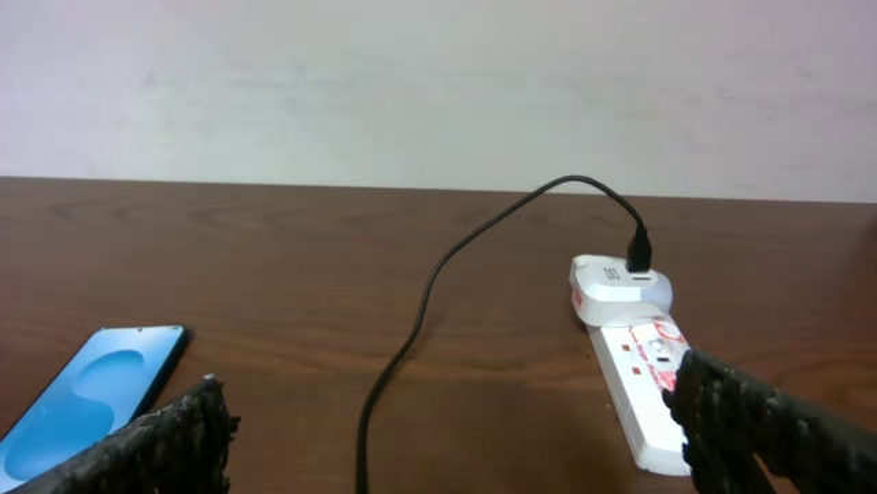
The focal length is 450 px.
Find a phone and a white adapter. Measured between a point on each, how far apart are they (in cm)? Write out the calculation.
Phone: pixel (104, 389), depth ~ 30.8 cm
White adapter: pixel (622, 299), depth ~ 32.3 cm
Offset in the image plane ~ 37.3 cm
Depth offset = 32.3 - 30.8 = 1.5 cm
Distance = sqrt(offset in the image plane**2 + depth offset**2) = sqrt(37.3**2 + 1.5**2) = 37.3 cm
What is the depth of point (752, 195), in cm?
60.3
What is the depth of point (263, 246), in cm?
49.6
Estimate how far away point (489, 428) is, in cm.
29.2
